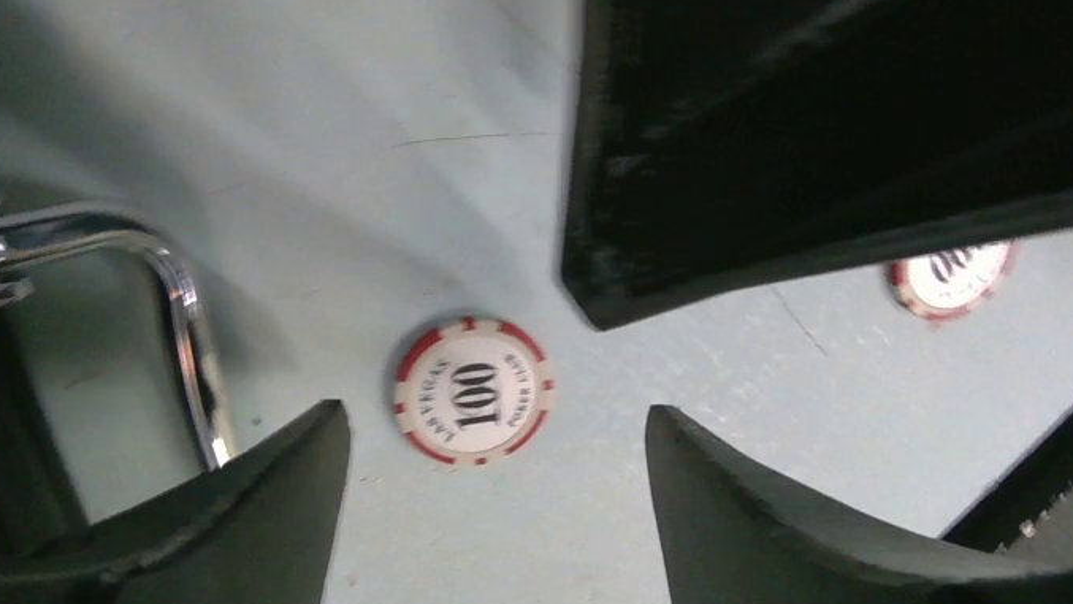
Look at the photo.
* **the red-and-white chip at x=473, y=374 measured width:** 4.1 centimeters.
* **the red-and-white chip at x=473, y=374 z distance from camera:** 17.2 centimeters.
